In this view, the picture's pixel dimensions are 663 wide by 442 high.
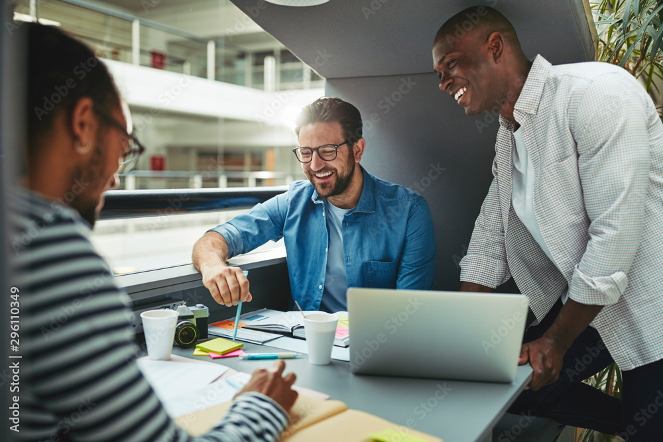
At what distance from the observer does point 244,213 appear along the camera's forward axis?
1.92 m

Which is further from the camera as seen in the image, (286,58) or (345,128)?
(286,58)

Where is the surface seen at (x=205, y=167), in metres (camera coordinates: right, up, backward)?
(-4.76, 2.01, -18.41)

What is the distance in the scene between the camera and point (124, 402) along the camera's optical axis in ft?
1.91

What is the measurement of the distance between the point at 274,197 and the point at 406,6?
34.5 inches

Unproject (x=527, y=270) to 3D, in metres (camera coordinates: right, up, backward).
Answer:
(0.65, -0.16, -1.60)

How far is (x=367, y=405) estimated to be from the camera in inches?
36.8

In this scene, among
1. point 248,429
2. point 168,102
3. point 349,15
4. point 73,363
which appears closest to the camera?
point 73,363

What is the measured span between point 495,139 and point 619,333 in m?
0.96

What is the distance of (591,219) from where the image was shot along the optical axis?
126 centimetres

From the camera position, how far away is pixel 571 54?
5.81 feet

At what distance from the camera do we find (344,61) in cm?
218

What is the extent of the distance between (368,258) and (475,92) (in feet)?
2.30

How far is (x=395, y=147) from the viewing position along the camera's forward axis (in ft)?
7.50

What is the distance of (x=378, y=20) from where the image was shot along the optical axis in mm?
1753

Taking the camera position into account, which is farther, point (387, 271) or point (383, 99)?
point (383, 99)

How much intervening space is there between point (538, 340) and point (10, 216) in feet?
3.94

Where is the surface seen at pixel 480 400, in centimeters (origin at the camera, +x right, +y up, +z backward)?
(29, -35, -96)

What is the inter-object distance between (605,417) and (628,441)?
229mm

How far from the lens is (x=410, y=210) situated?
1.86m

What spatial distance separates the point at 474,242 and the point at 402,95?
2.81 ft

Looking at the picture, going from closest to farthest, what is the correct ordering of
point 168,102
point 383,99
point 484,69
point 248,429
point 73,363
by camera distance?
point 73,363 → point 248,429 → point 484,69 → point 383,99 → point 168,102

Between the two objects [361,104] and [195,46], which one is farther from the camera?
[195,46]
